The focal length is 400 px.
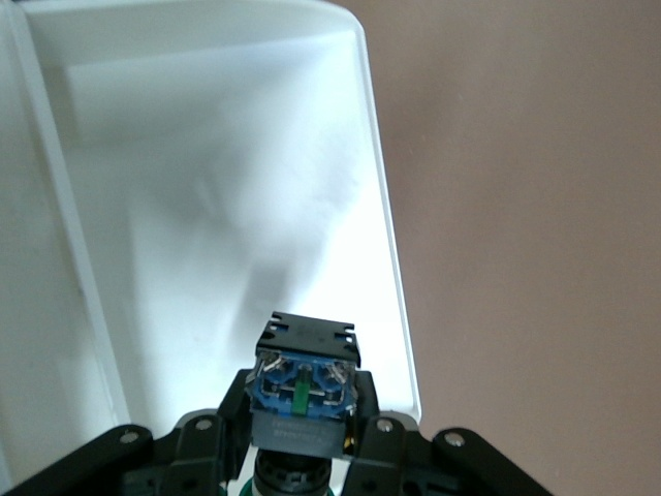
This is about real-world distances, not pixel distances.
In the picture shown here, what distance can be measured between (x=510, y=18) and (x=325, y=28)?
0.590ft

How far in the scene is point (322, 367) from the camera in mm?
127

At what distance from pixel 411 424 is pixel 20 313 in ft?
0.693

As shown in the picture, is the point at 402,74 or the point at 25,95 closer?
the point at 25,95

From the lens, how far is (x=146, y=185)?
241 mm

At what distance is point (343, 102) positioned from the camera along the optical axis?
10.24 inches

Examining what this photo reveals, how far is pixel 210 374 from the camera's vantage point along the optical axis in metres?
0.257

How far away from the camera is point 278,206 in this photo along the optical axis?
0.843 feet

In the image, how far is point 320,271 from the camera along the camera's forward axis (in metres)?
0.265

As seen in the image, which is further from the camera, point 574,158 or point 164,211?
point 574,158

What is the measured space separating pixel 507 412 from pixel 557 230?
174mm

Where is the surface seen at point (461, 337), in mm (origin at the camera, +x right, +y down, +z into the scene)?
(114, 78, 356)

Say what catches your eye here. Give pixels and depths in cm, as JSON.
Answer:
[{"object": "button", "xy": [303, 385], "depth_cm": 12.7}]

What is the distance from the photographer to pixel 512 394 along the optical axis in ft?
1.211

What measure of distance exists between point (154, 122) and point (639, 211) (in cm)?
41.1

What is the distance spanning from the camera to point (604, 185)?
1.168ft

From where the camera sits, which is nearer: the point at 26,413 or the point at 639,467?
the point at 26,413

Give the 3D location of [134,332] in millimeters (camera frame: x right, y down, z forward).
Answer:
(-122, 51, 244)
